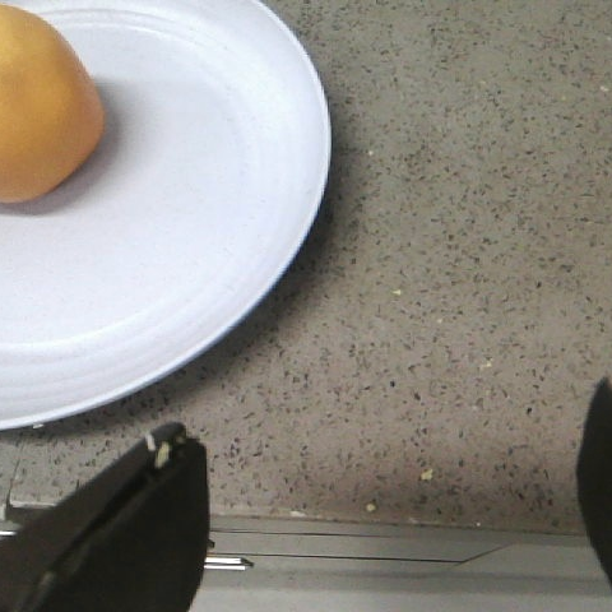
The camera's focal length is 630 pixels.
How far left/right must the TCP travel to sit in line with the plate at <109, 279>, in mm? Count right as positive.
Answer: -110
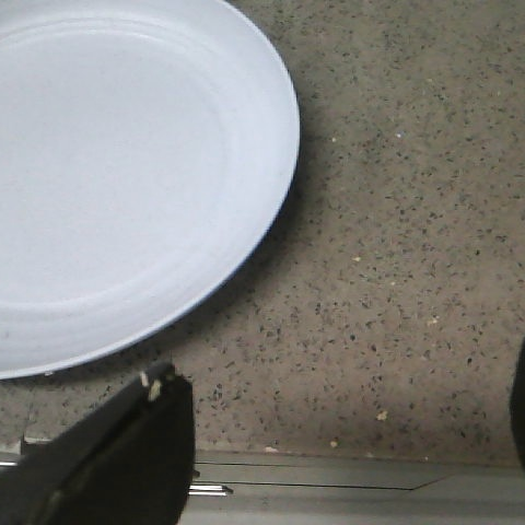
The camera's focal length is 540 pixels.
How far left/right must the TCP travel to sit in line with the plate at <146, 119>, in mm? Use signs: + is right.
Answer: -106
